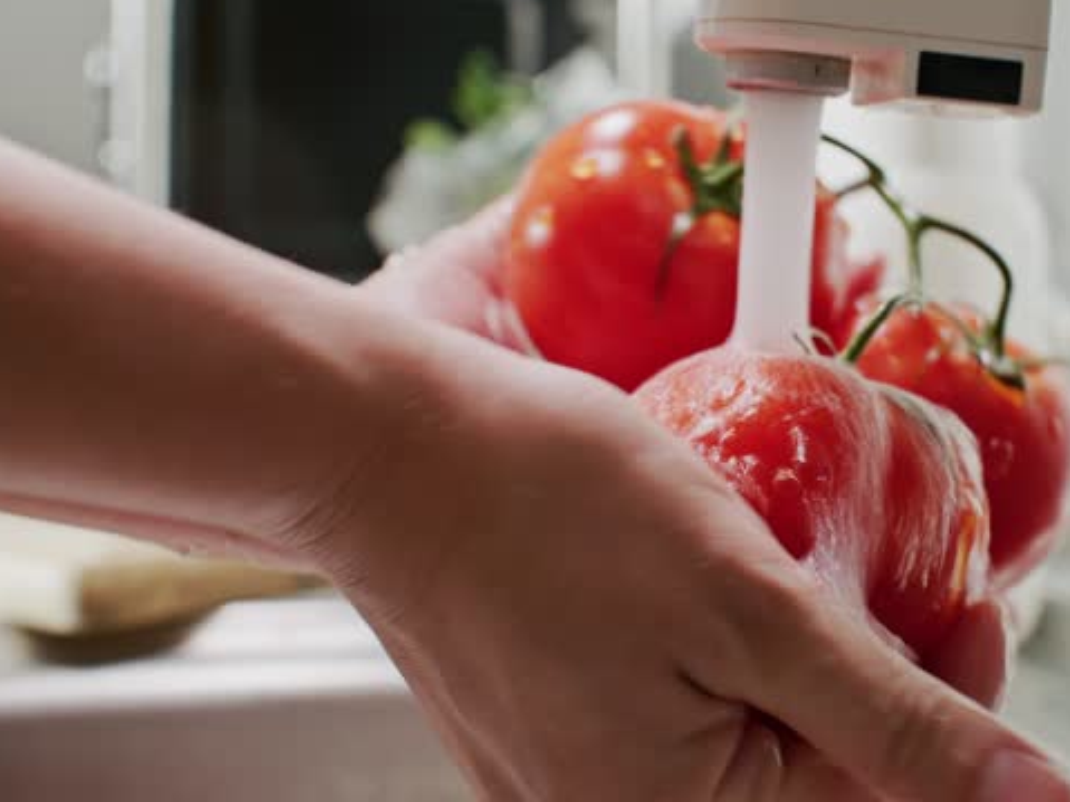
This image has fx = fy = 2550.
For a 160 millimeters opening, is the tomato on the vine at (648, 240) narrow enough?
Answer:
yes
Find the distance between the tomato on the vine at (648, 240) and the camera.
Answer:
It's about 0.549 meters away.
